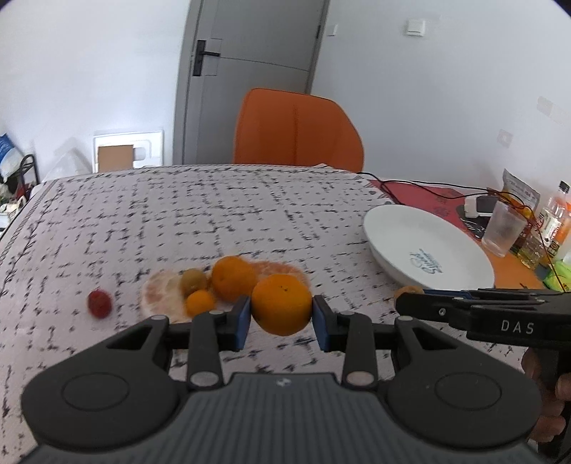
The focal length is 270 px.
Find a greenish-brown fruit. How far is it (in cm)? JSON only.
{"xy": [193, 280], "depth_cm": 21.9}
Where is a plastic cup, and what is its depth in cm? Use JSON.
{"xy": [501, 228], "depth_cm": 41.2}
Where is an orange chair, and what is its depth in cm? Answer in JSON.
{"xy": [296, 131], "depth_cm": 81.7}
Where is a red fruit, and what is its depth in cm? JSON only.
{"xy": [99, 303], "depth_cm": 17.9}
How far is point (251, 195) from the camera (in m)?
0.412
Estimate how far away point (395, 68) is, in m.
0.958
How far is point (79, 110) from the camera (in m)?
1.106
